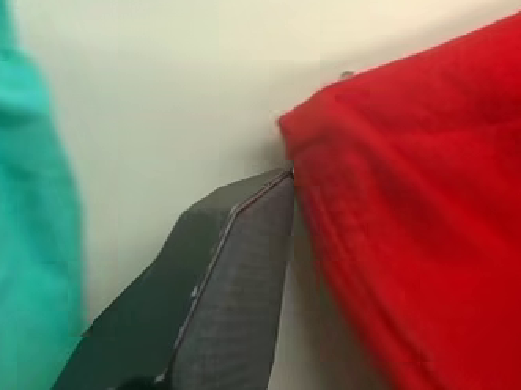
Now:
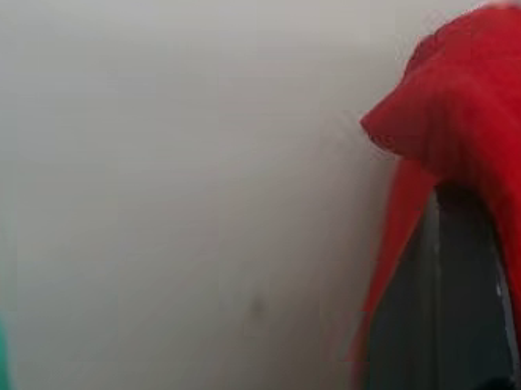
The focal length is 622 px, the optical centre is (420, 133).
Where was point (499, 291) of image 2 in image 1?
on the gripper
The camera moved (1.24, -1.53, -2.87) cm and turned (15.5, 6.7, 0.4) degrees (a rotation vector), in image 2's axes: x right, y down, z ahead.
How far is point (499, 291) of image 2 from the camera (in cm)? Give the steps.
Same point in image 1: it moves with the camera, so can't triangulate
Depth ≈ 6.0 cm
